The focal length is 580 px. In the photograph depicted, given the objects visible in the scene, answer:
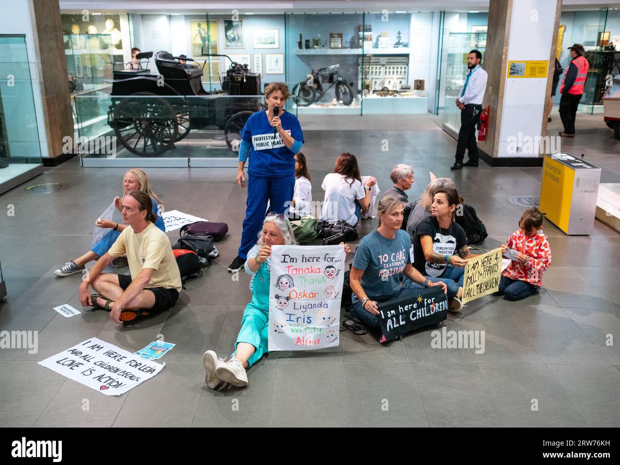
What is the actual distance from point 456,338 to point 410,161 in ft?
22.5

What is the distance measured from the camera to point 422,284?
5037 millimetres

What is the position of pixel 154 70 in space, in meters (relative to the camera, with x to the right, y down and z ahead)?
(-4.67, -4.87, 17.47)

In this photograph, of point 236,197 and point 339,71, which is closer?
point 236,197

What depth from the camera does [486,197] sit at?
352 inches

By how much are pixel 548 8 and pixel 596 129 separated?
5850mm

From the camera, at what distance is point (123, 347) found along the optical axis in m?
4.69

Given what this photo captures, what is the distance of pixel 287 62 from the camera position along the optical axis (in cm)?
1775

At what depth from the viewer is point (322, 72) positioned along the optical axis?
17.9m

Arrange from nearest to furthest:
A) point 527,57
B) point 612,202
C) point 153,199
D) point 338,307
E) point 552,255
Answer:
point 338,307
point 153,199
point 552,255
point 612,202
point 527,57

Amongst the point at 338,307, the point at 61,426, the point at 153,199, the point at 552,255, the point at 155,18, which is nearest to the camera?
the point at 61,426

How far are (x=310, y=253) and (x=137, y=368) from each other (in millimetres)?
1561

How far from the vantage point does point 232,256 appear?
6625 mm

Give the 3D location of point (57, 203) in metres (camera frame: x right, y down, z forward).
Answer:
(-3.74, -0.42, 8.60)

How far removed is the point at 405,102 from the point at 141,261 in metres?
14.5

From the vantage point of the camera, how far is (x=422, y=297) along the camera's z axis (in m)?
4.81

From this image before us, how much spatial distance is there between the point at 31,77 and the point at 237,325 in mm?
7739

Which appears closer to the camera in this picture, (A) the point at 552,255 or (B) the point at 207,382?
(B) the point at 207,382

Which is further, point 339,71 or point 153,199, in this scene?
point 339,71

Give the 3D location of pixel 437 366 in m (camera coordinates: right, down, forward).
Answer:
(0.98, 1.02, 4.43)

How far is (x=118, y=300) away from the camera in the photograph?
15.5 feet

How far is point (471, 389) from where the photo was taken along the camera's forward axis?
13.5ft
